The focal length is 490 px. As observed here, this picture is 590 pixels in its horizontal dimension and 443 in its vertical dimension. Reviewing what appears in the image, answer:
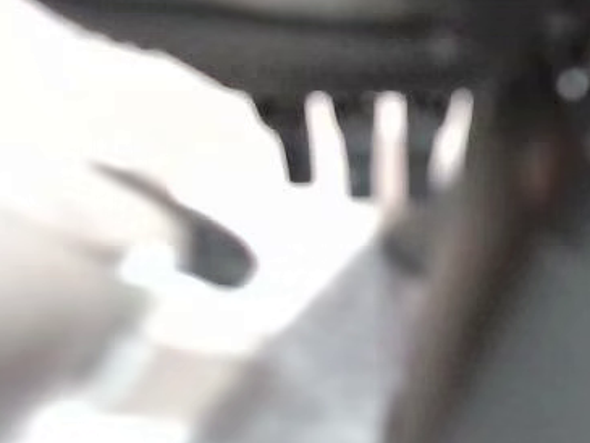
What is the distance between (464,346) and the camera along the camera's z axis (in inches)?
2.75

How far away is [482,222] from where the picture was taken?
6.0 cm

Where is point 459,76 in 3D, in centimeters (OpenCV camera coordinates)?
(2.1, -1.9, 6.1)

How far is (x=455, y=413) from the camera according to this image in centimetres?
8.2

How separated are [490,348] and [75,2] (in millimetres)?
66

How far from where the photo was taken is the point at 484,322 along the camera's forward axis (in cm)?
6.2

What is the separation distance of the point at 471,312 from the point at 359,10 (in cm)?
4.1

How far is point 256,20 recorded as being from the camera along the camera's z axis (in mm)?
57

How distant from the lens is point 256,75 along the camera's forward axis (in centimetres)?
7.1

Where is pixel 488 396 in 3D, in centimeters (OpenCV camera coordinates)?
(3.1, 2.8, 7.3)

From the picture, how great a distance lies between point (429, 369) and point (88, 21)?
74 millimetres

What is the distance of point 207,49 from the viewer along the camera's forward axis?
0.219 feet

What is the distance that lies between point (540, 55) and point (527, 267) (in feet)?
0.081

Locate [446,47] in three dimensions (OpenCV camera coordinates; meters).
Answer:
(0.018, -0.020, 0.055)

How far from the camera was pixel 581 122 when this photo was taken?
1.80 inches

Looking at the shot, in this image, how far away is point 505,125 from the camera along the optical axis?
5.8cm

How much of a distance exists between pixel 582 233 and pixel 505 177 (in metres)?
0.013
